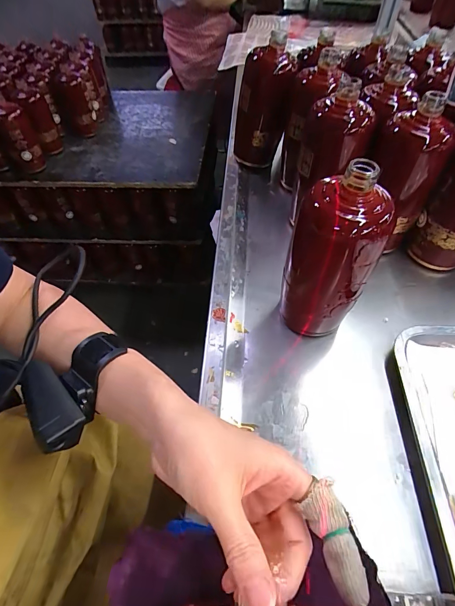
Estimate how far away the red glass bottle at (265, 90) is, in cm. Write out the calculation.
Opposite edges: (278, 29), (249, 167)
Actual span ≈ 23.9 cm
Span in pixels = sqrt((278 - 249)^2 + (167 - 29)^2) = 141 px
Focal length ≈ 340 px
Distance from the camera = focal length * actual span / span in pixels = 340 * 23.9 / 141 = 57.6 cm
